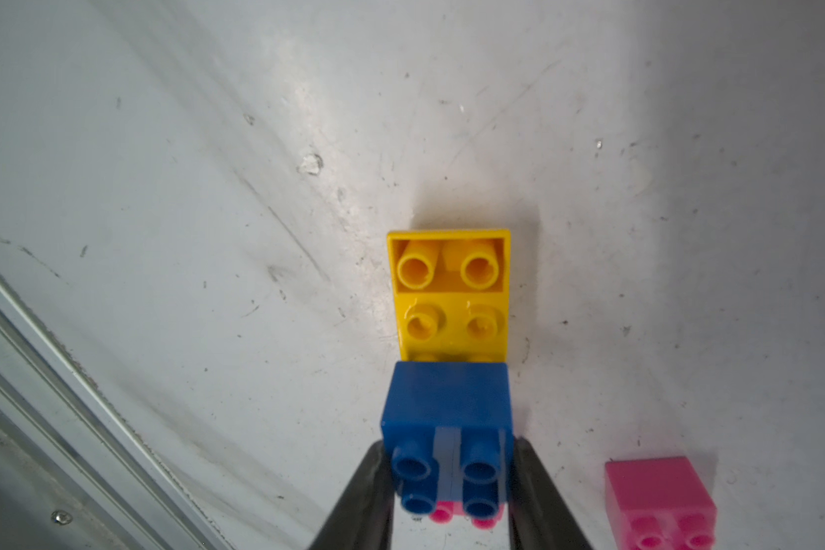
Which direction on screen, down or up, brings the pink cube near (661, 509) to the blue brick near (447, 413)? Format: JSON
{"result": "up"}
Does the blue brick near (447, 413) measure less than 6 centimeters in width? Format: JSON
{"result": true}
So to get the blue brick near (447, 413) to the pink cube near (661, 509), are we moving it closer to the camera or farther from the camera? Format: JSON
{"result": "farther"}
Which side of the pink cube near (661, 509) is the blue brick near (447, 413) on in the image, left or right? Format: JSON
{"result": "left"}
